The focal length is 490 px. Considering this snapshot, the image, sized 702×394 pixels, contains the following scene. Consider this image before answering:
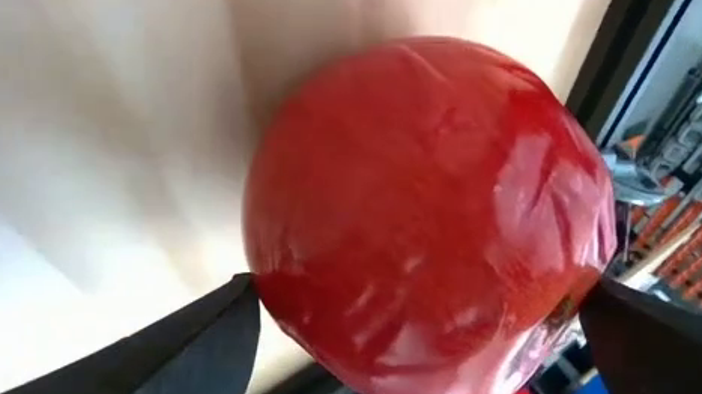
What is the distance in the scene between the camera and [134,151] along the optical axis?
0.303 feet

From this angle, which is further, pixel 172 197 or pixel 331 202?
pixel 172 197

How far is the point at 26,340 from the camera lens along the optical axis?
0.112m

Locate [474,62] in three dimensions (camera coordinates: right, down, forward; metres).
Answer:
(0.023, -0.025, 0.090)

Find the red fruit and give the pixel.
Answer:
(430, 221)

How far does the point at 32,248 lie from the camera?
0.314 ft

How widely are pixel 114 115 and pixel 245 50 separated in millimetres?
25

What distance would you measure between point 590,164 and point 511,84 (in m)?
0.021

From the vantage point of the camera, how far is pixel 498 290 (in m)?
0.078

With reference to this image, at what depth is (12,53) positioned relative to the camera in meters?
0.070

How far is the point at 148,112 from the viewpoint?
0.290 feet

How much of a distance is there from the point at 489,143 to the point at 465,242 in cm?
1.7

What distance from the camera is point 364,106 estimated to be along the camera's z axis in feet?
0.283

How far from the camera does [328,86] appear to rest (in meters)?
0.092

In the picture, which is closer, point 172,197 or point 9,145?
point 9,145

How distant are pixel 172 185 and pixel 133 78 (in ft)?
0.088

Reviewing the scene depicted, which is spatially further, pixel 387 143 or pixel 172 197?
pixel 172 197

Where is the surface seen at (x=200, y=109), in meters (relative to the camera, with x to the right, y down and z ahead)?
(-0.028, -0.017, 0.094)
